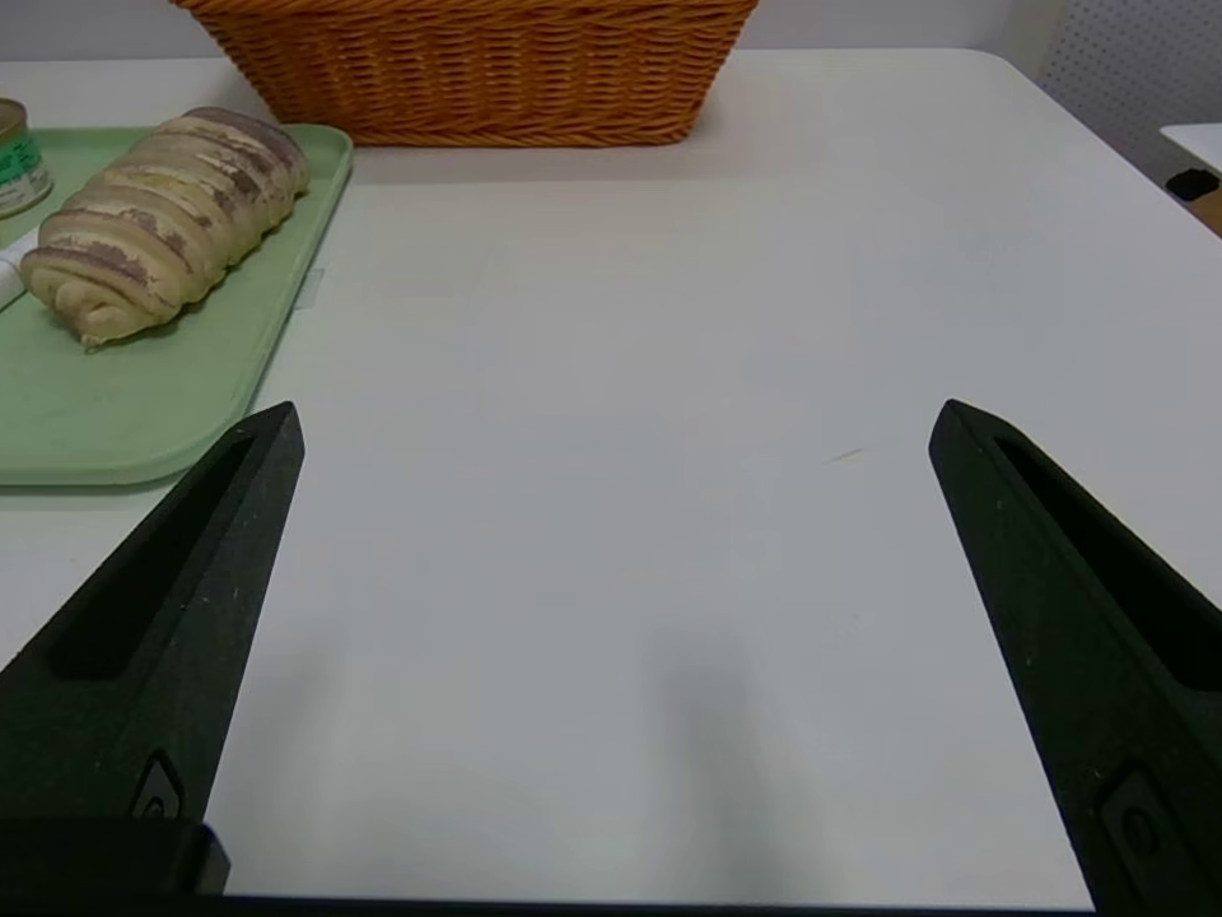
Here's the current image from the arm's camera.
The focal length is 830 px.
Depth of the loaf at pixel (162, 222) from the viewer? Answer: 30.9 cm
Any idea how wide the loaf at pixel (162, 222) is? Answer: 6.6 cm
